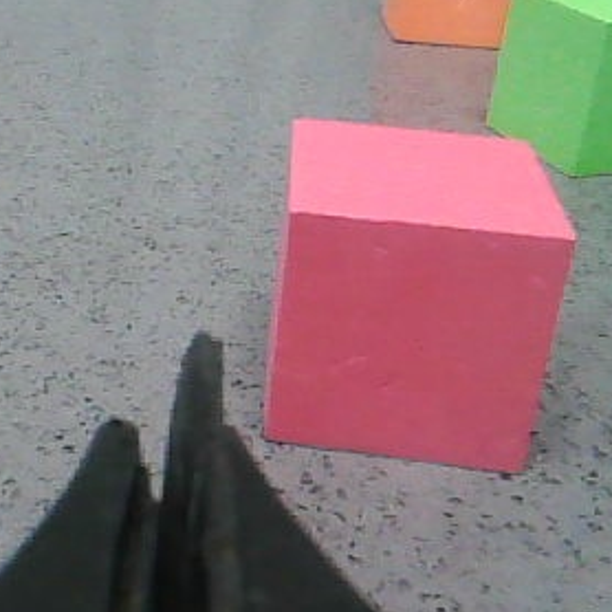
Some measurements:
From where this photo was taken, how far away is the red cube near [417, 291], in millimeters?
around 234 mm
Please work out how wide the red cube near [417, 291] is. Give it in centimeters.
around 6.0 cm
